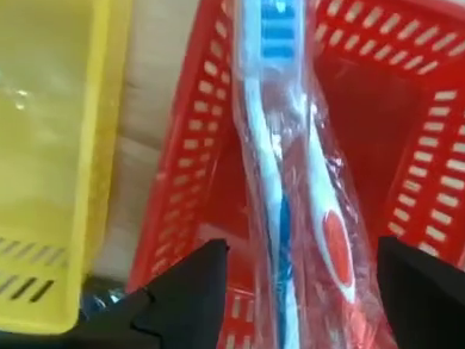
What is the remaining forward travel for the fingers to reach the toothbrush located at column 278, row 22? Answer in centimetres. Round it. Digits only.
4
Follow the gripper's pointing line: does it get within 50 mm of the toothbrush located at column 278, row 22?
no
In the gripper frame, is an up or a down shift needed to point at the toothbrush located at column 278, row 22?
up
